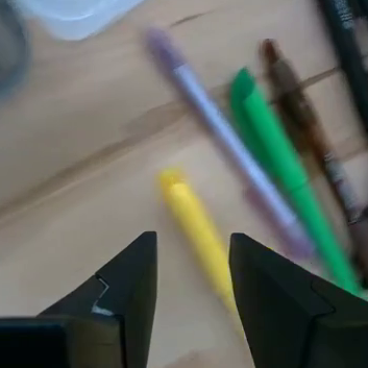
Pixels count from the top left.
How far is the point at [238, 241] to the yellow marker at [198, 237] (mm)?
57

What's the depth to the green marker at [285, 168] (mm)?
164

how far the lilac pen at [229, 145] from the green marker at [285, 168]
[mm]
29

Where along the depth axis is the point at [226, 127], counting from the camera (mm)?
162

Compute the depth of the point at [238, 257] in camera coordinates. [mm]
95

Please determine how far apart the brown pen at [327, 168] and the point at [337, 261] are. [mm]
45

How far from the camera would you say the brown pen at [327, 168] is (mm)?
171

